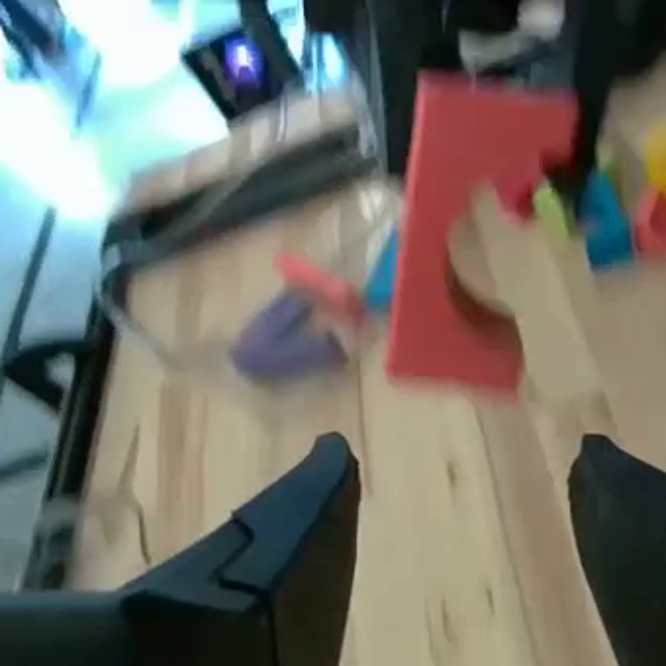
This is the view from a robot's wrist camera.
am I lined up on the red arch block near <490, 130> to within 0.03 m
No.
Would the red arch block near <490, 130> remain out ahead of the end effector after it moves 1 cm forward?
Yes.
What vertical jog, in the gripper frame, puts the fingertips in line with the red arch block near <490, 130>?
Up 0.055 m.
